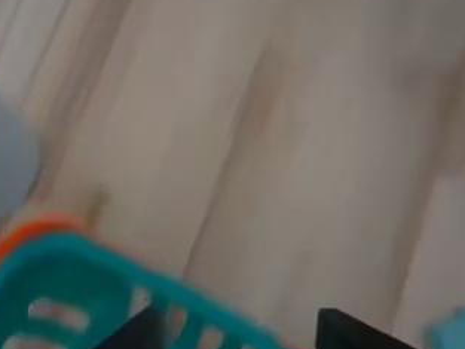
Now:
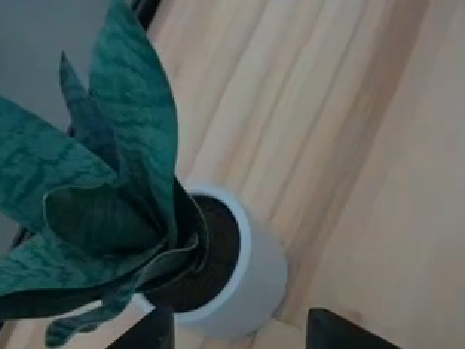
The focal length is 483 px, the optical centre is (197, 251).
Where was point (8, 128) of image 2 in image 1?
out of view
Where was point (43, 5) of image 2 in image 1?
out of view
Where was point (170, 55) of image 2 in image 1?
out of view
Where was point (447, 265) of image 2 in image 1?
[179, 144]
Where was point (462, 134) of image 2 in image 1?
[195, 31]
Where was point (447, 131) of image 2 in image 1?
[183, 27]
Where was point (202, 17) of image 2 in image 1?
out of view
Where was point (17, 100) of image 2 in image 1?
out of view
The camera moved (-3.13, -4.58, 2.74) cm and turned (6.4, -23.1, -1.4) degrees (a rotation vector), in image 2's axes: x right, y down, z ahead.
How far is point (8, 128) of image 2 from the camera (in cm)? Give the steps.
Same point in image 1: out of view, so can't triangulate
Depth by eye ≈ 22.6 cm
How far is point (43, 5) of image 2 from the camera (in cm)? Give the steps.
Same point in image 1: out of view, so can't triangulate
Depth by eye ≈ 225.5 cm
